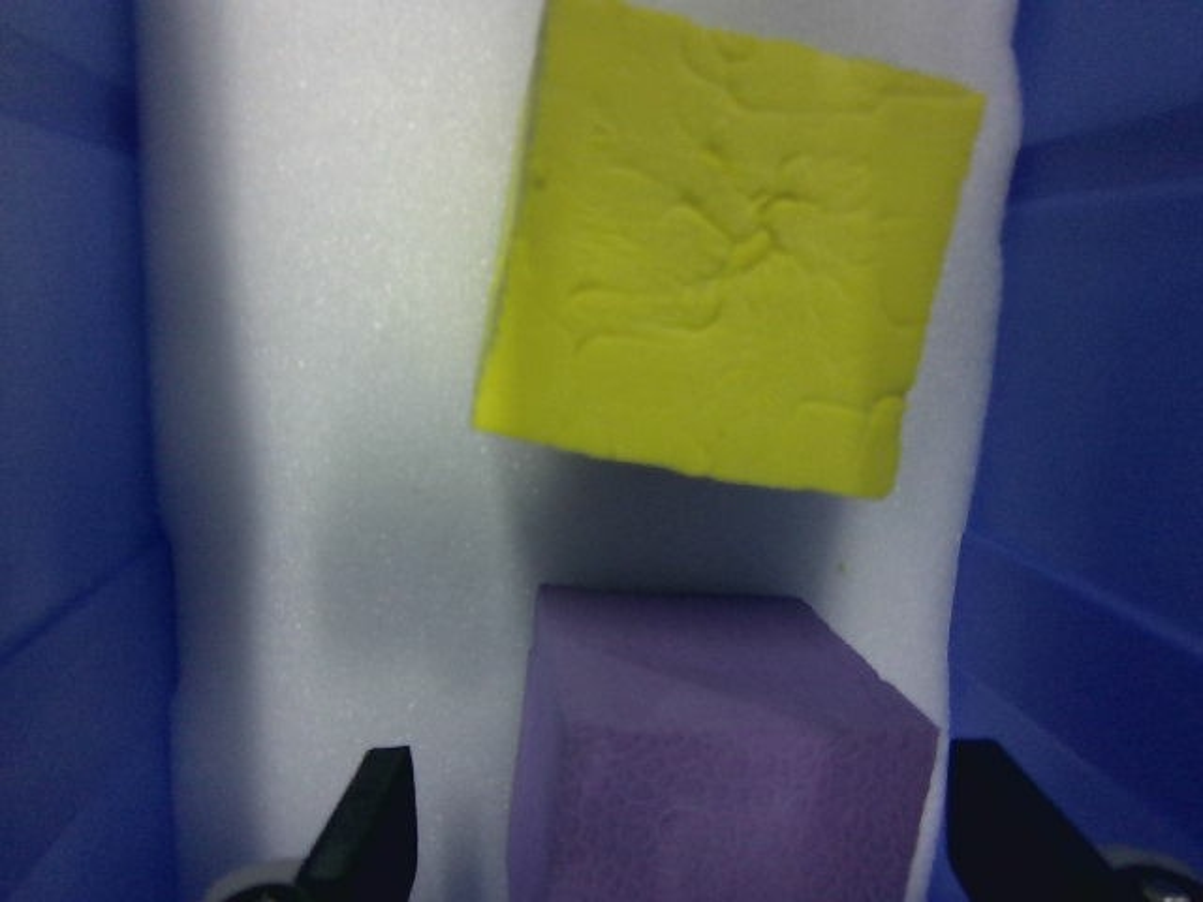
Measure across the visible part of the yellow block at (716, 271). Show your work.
True size ~ 5.9 cm
Endpoints: (670, 469), (771, 39)
Apparent size = sqrt((771 - 670)**2 + (469 - 39)**2) = 442 px
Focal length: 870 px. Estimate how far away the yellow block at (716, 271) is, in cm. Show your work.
Depth = focal length * true size / apparent size = 870 * 5.9 / 442 = 11.6 cm
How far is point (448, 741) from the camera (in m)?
0.189
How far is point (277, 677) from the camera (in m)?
0.180
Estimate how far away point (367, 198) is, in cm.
16.8
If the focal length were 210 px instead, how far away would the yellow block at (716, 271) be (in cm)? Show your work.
Depth = focal length * true size / apparent size = 210 * 5.9 / 442 = 2.8 cm
